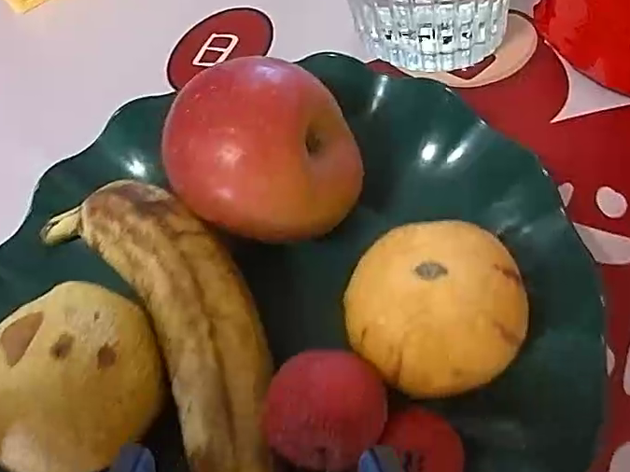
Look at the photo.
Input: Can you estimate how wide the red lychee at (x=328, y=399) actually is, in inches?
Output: about 1.3 inches
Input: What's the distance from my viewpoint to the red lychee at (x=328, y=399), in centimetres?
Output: about 15.3 centimetres
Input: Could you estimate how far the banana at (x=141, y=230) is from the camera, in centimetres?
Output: about 19.6 centimetres
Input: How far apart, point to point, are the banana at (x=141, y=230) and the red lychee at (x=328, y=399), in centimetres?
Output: about 9.0 centimetres
